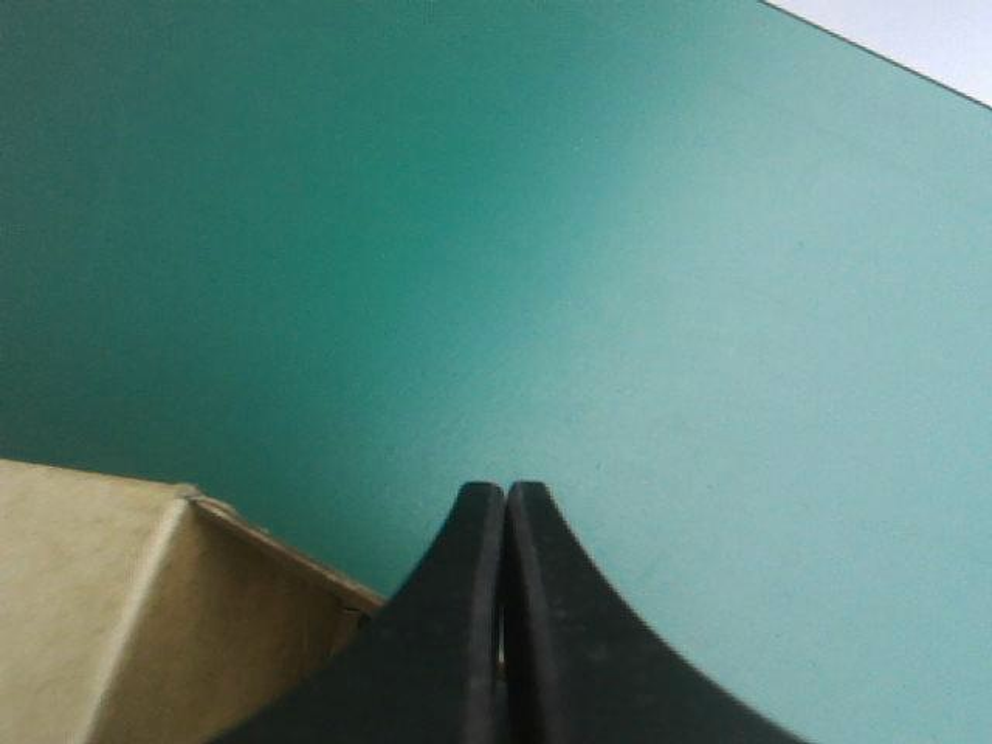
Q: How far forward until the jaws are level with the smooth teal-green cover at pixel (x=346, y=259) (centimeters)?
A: Roughly 24.0 cm.
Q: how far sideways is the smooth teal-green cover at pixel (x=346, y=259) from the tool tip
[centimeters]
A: 7.1 cm left to line up with the smooth teal-green cover at pixel (x=346, y=259).
